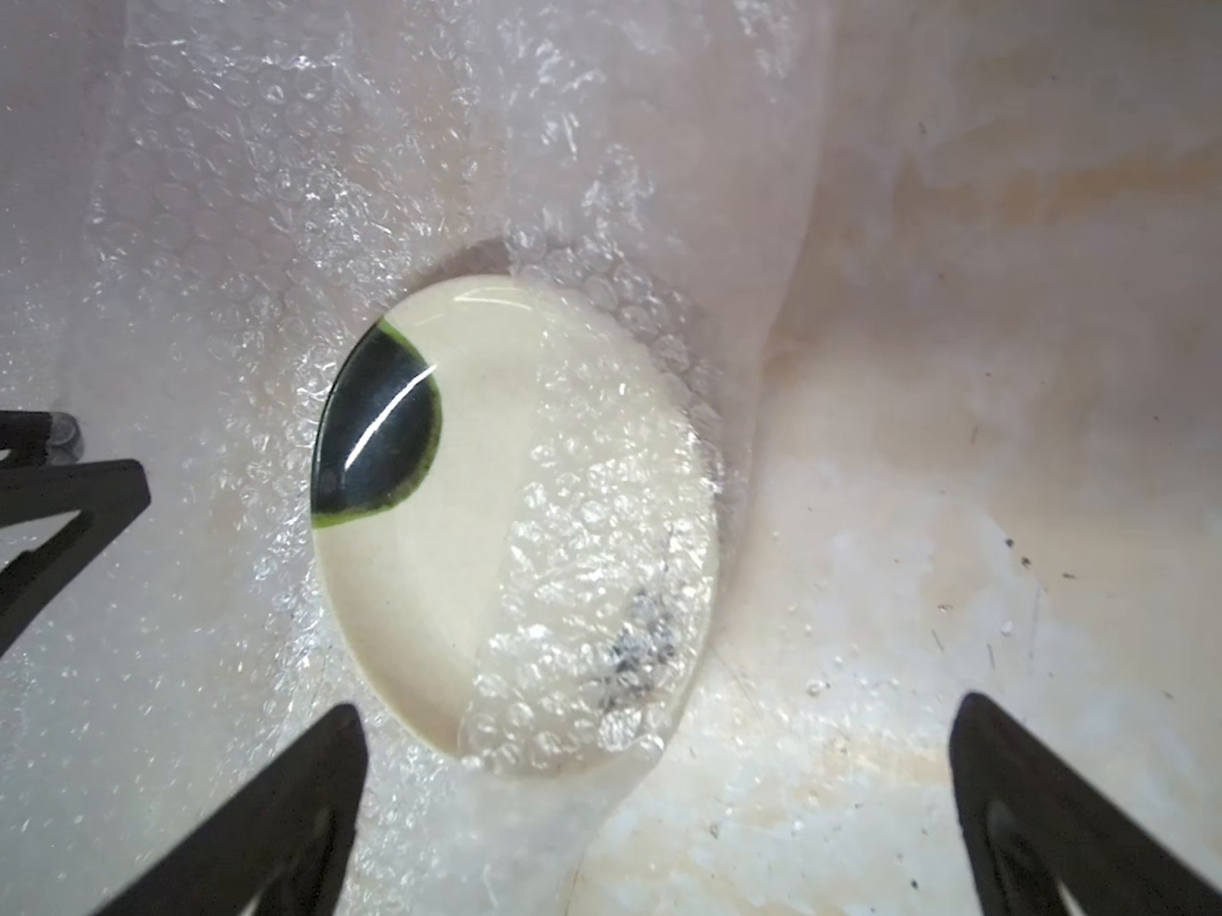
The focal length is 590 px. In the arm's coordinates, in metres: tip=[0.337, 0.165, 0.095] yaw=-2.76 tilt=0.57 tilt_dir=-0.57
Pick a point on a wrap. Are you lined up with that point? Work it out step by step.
Wrap: pixel (592, 599)
Where the gripper would land: (749, 590)
Error right in the picture ≈ -0.052 m
Error up in the picture ≈ -0.009 m
Picture right, in the arm's axes = (cos(yaw), sin(yaw)) = (cos(-2.76), sin(-2.76)) = (-0.928, -0.372)
Picture up, in the arm's axes = (-sin(yaw), cos(yaw)) = (0.372, -0.928)
Move = error right × picture right + error up × picture up = -0.052 × (-0.928, -0.372) + (-0.009) × (0.372, -0.928) = (0.045, 0.028) m
Goal = tip + move = (0.337, 0.165) + (0.045, 0.028) = (0.382, 0.193) m
Distance to move = √(0.045² + 0.028²) = 0.053 m
Lined up (within 0.02 m)? 0.053 ≥ 0.02, so no
